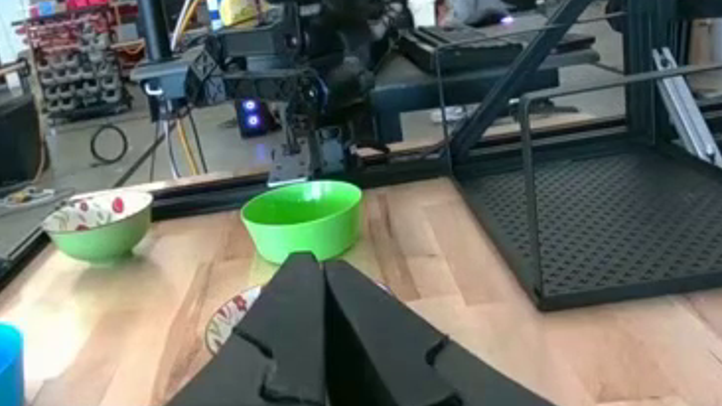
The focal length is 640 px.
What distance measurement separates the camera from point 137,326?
1.460ft

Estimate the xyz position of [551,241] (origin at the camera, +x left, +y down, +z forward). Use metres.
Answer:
(-0.130, 0.026, 0.469)

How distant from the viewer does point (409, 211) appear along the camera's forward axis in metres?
0.548

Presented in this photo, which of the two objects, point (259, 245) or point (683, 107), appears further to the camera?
point (683, 107)

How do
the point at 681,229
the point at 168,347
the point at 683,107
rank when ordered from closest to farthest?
the point at 168,347 → the point at 681,229 → the point at 683,107

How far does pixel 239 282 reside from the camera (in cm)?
48.1

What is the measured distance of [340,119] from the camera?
0.744m

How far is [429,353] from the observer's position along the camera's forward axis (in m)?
0.074

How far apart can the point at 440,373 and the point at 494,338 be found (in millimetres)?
326

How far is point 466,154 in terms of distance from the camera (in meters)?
0.640

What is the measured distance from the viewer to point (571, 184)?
551 mm

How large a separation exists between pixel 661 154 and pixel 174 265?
0.422 metres

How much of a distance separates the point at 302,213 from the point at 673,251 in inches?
11.54

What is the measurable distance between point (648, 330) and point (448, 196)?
222 mm

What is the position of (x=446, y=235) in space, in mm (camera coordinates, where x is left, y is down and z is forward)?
(-62, 24, 499)

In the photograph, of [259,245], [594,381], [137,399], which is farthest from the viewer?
[259,245]

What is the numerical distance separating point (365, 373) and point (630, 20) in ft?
2.385

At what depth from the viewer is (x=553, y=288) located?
40.9 cm

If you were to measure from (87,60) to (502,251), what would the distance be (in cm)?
387.9

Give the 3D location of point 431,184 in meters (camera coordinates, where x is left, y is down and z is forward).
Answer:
(-0.060, -0.018, 0.593)

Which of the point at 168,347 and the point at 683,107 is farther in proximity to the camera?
the point at 683,107

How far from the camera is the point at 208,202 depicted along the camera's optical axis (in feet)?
2.090

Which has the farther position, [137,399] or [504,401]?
[137,399]
